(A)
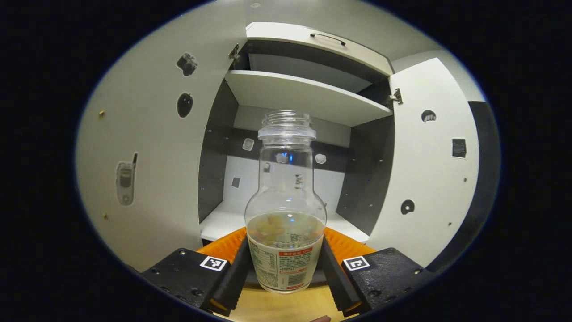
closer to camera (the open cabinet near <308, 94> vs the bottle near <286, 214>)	bottle
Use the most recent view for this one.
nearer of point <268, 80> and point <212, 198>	point <268, 80>
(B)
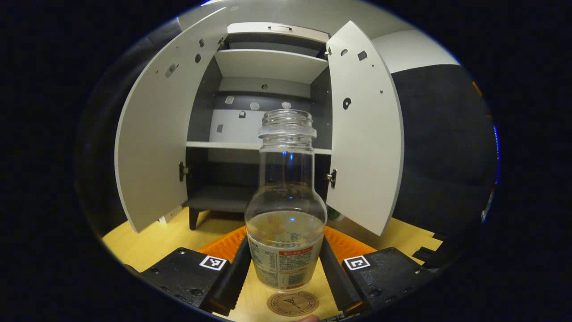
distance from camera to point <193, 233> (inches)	13.7
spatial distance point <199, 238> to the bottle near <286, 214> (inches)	17.0
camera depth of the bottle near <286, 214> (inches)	3.3
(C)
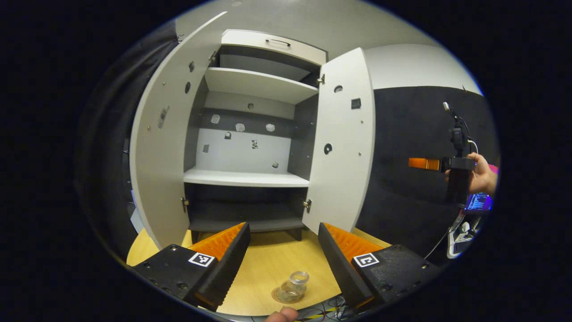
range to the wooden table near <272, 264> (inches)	15.7
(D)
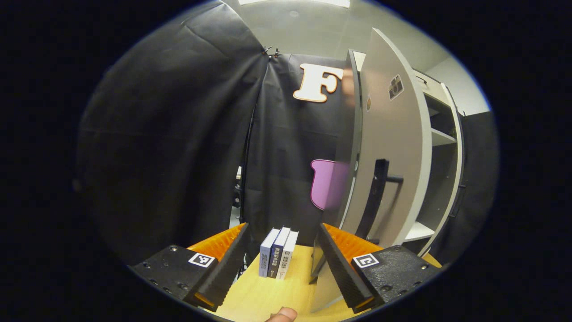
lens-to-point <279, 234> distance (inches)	19.7
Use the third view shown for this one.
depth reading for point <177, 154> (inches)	11.8
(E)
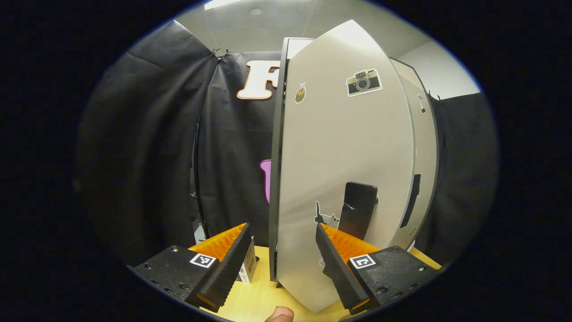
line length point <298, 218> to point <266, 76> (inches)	28.7
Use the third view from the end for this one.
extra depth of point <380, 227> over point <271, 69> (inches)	12.5
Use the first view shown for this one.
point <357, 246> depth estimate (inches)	3.5
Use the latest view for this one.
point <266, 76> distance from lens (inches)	23.7
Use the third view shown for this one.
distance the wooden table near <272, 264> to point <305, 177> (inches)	16.5
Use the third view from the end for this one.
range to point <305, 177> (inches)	23.3
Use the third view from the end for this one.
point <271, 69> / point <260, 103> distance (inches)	9.0
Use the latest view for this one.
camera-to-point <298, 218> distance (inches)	9.3
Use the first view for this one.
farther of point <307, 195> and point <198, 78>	point <198, 78>
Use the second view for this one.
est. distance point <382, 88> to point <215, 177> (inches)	27.6
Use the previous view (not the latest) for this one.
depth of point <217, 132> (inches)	20.2
